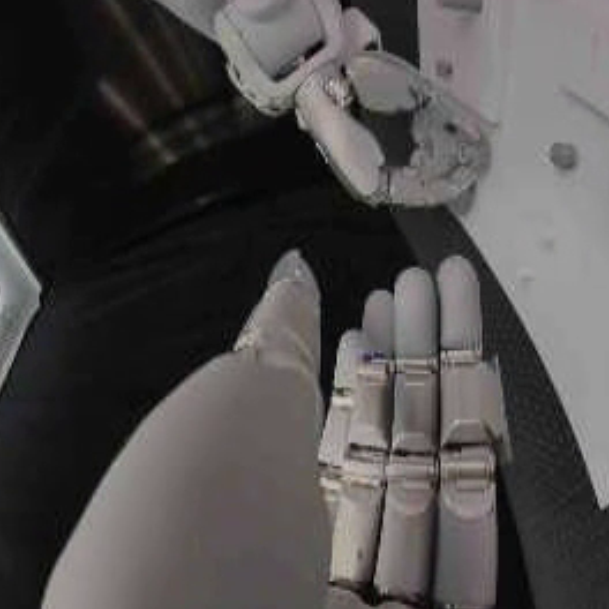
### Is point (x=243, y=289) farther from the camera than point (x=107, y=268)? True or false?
False.

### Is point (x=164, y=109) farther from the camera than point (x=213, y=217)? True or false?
False.

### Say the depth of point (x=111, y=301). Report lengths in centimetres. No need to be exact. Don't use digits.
One hundred nineteen centimetres.

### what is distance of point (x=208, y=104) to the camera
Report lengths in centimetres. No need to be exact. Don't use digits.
One hundred seventeen centimetres.

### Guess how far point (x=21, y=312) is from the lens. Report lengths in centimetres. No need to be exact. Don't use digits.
One hundred eighteen centimetres.

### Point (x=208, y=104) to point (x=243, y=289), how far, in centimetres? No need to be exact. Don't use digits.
Sixty-four centimetres.

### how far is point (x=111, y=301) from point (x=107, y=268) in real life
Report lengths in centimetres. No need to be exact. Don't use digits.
Twenty-six centimetres.

